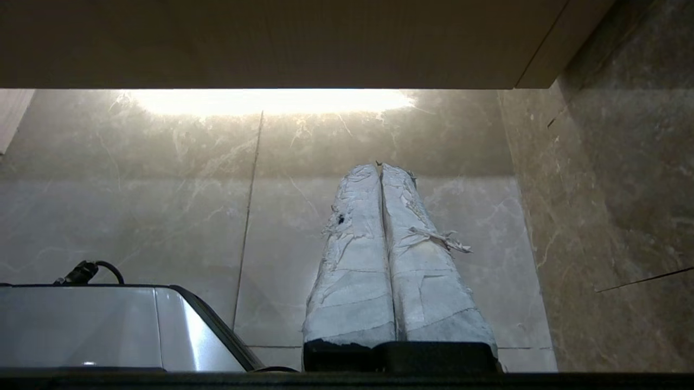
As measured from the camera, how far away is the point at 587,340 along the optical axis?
505 millimetres

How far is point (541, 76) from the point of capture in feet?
1.798

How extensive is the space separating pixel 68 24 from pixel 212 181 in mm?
348

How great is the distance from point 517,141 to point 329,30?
17.88 inches

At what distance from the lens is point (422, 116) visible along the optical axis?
787 millimetres

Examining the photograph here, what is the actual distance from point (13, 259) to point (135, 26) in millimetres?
518

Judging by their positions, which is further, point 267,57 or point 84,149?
point 84,149

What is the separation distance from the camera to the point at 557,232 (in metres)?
0.569

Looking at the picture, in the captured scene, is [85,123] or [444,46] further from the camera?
[85,123]

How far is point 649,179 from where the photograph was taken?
1.338 ft

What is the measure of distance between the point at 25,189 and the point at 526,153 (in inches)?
38.69

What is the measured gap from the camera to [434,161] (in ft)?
2.422

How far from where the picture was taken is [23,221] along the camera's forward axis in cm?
65.9

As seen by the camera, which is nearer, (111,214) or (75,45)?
(75,45)

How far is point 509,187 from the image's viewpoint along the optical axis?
0.701m

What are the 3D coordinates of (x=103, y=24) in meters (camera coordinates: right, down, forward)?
(-0.325, -0.226, 0.449)

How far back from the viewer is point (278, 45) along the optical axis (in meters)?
0.485

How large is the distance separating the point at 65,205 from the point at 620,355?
37.99 inches

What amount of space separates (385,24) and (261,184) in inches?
16.03

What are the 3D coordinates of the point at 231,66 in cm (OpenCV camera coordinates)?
(-18.0, -19.5, 51.9)

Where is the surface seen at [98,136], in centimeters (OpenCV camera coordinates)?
(-54.0, -12.8, 73.3)
